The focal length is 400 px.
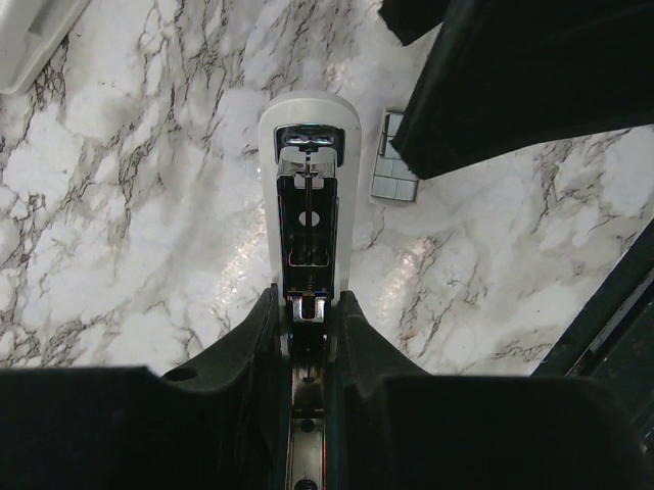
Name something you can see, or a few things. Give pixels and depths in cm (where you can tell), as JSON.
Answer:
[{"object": "larger white block", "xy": [31, 41], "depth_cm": 22.4}, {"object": "white stapler", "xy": [310, 194], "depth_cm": 11.5}, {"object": "staples", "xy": [392, 161]}]

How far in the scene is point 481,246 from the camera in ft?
0.858

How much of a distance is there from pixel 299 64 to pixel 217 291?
0.155 metres

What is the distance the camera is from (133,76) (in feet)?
0.797

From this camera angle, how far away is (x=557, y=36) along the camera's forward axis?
0.221ft

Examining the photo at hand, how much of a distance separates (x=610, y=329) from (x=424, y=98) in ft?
0.898

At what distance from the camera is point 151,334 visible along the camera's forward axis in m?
0.281

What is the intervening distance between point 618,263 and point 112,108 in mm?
341

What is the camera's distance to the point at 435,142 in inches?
3.53

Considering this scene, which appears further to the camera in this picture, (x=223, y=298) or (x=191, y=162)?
(x=223, y=298)

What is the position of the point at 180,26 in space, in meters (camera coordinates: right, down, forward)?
(-0.089, -0.133, 0.236)

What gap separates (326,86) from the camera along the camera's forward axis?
9.52 inches

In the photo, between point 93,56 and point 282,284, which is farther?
point 93,56

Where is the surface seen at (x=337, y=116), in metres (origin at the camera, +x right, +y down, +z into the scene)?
(0.002, -0.036, 0.109)

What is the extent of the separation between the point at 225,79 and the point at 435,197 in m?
0.149

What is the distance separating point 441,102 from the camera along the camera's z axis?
0.265 feet

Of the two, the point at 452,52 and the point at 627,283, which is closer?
the point at 452,52

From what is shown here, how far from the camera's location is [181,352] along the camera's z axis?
0.930 feet
